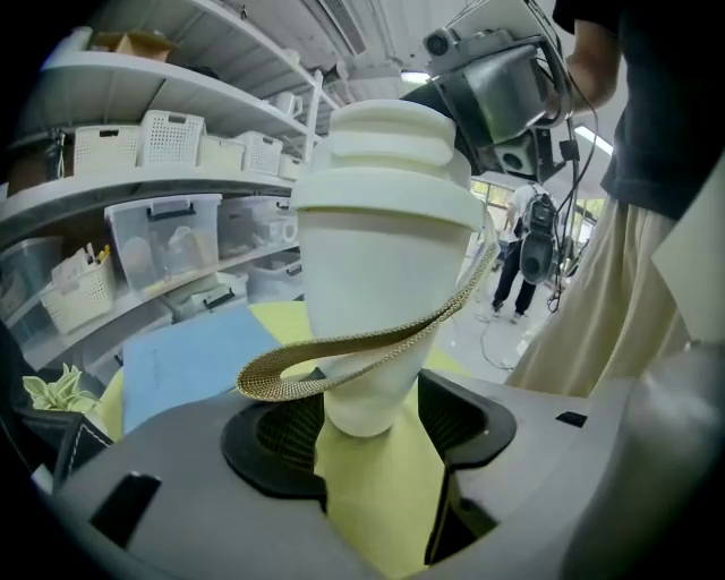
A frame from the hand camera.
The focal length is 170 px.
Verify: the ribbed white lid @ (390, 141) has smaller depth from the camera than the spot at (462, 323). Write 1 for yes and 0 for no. 1
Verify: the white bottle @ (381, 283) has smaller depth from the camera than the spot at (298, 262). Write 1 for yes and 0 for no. 1
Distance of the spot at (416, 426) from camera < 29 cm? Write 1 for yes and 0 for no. 1
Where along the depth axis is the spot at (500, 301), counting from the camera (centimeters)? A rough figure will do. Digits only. 170
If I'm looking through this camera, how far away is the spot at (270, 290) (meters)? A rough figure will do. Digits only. 1.07
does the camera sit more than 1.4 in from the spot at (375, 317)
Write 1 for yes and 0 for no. 1
